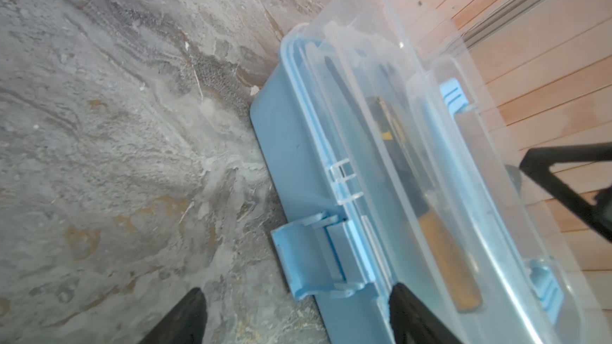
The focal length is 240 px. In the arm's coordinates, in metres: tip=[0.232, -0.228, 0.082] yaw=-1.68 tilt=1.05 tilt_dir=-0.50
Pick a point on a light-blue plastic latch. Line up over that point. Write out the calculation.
Light-blue plastic latch: at (314, 242)
Where the gripper would land: (228, 296)
Offset right in the picture ≈ 0.040 m
Offset up in the picture ≈ 0.029 m
Picture right, in the arm's axes = (cos(yaw), sin(yaw)) = (cos(-1.68), sin(-1.68)) = (-0.109, -0.994)
Picture up, in the arm's axes = (-sin(yaw), cos(yaw)) = (0.994, -0.109)
Move = offset right × picture right + offset up × picture up = 0.040 × (-0.109, -0.994) + 0.029 × (0.994, -0.109) = (0.024, -0.043) m
Goal = tip + move = (0.232, -0.228) + (0.024, -0.043) = (0.256, -0.271) m
Length of the move = √(0.024² + (-0.043)²) = 0.049 m
Lined up already (within 0.02 m)? 0.049 ≥ 0.02, so no
